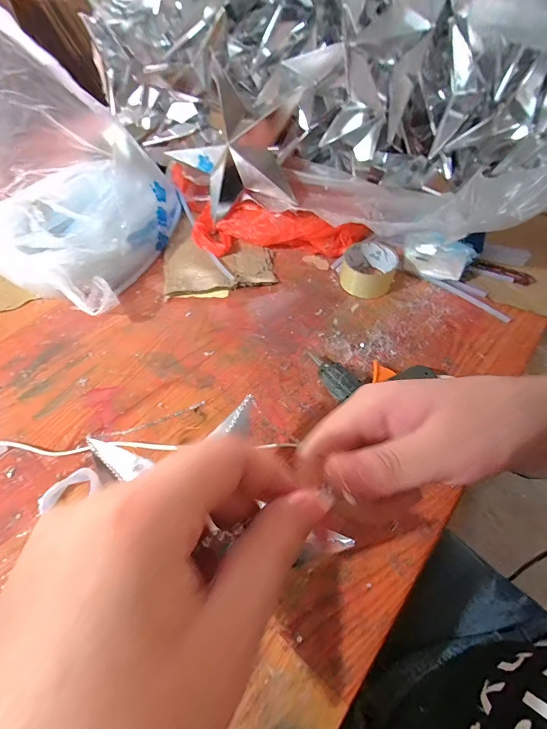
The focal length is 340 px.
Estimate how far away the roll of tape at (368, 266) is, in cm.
52.5
